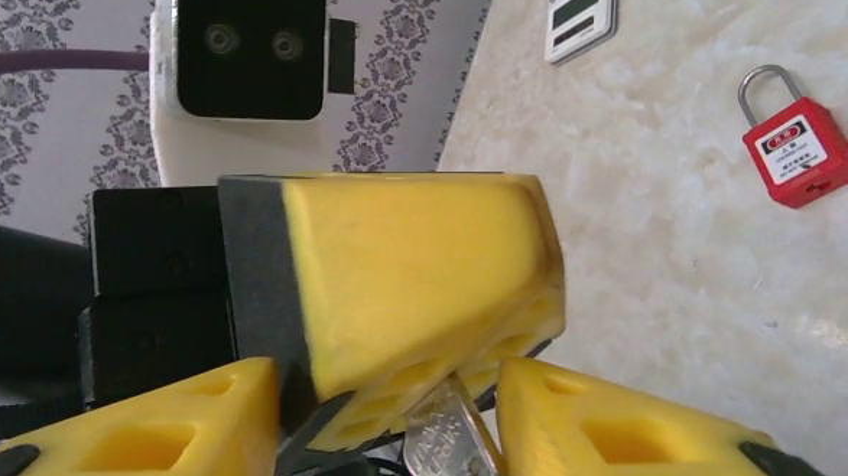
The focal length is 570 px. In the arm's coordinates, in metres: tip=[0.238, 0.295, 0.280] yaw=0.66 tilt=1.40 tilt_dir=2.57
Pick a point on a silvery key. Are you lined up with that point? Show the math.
Silvery key: at (451, 462)
Where the gripper would land if lowered vertically: (389, 386)
Gap right in the picture ≈ -0.006 m (as if seen from straight overhead; perspective puts the point's pixel right of the landing spot)
Gap up in the picture ≈ -0.008 m
Picture right, in the arm's axes = (cos(yaw), sin(yaw)) = (cos(0.66), sin(0.66)) = (0.790, 0.613)
Picture up, in the arm's axes = (-sin(yaw), cos(yaw)) = (-0.613, 0.790)
Move = gap right · picture right + gap up · picture up = -0.006 · (0.790, 0.613) + (-0.008) · (-0.613, 0.790) = (0.000, -0.010) m
New position = tip + move = (0.238, 0.295) + (0.000, -0.010) = (0.238, 0.285) m
Distance to move = √(0.000² + (-0.010)²) = 0.010 m
Lined up (within 0.02 m)? 0.010 < 0.02, so yes
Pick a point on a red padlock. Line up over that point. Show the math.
Red padlock: at (790, 149)
Where the gripper would land if lowered vertically: (389, 386)
Gap right in the picture ≈ -0.004 m
Gap up in the picture ≈ 0.171 m
Picture right, in the arm's axes = (cos(yaw), sin(yaw)) = (cos(0.66), sin(0.66)) = (0.790, 0.613)
Picture up, in the arm's axes = (-sin(yaw), cos(yaw)) = (-0.613, 0.790)
Move = gap right · picture right + gap up · picture up = -0.004 · (0.790, 0.613) + 0.171 · (-0.613, 0.790) = (-0.108, 0.133) m
New position = tip + move = (0.238, 0.295) + (-0.108, 0.133) = (0.130, 0.428) m
Distance to move = √((-0.108)² + 0.133²) = 0.171 m
Lined up already (within 0.02 m)? 0.171 ≥ 0.02, so no
